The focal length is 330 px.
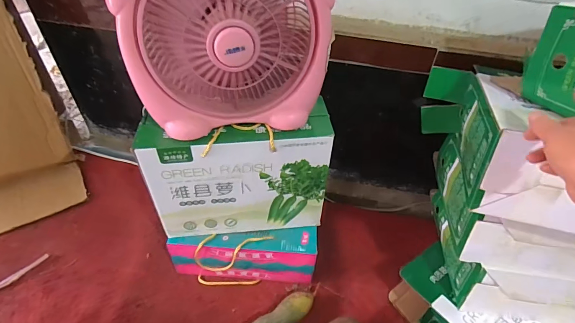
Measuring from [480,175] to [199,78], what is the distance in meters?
0.45

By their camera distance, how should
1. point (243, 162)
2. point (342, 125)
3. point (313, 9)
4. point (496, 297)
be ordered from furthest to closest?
point (342, 125) → point (496, 297) → point (243, 162) → point (313, 9)

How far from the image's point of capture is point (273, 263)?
76.7 centimetres

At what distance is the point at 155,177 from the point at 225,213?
17.2 cm

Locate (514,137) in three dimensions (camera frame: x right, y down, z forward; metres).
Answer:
(0.293, -0.031, 0.420)

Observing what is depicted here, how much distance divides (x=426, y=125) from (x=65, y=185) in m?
1.02

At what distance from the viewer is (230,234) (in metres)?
0.77

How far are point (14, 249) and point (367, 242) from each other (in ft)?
3.08

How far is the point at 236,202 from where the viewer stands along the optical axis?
704 mm

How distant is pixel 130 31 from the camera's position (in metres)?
0.47

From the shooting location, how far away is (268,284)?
82.1 centimetres

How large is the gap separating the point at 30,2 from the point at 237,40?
2.429ft

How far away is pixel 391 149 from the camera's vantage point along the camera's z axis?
3.402 feet

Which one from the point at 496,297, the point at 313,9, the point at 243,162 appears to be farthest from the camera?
the point at 496,297

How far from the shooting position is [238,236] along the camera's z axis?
2.519 ft

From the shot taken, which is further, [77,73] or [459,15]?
[77,73]

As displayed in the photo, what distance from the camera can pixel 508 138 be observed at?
1.389 feet

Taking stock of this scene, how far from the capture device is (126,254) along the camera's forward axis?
2.889 ft

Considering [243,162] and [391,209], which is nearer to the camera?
[243,162]

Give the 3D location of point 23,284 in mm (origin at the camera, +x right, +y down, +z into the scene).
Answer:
(-643, 300, 824)

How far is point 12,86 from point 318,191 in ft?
2.60

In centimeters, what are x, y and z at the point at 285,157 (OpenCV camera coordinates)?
(-0.4, -0.8, 63.6)

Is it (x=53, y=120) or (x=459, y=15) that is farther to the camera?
(x=53, y=120)
